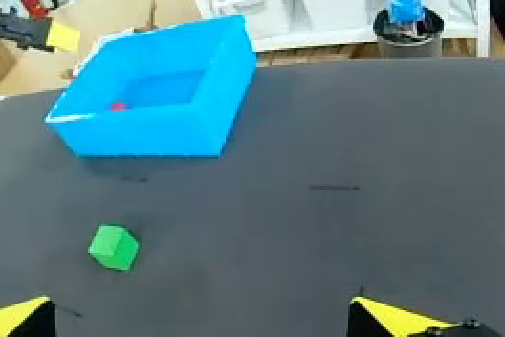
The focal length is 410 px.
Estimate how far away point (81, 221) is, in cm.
43.1
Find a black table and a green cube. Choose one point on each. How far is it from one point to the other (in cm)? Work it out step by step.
Black table: at (433, 215), depth ≈ 28.1 cm
Green cube: at (111, 247), depth ≈ 34.7 cm
Gap across the image ≈ 26.4 cm
Depth gap = 34.7 - 28.1 = 6.6 cm
Distance = √(gap across the image² + depth gap²) = √(26.4² + 6.6²) = 27.2 cm
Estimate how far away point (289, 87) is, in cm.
45.2
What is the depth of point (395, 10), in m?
1.23
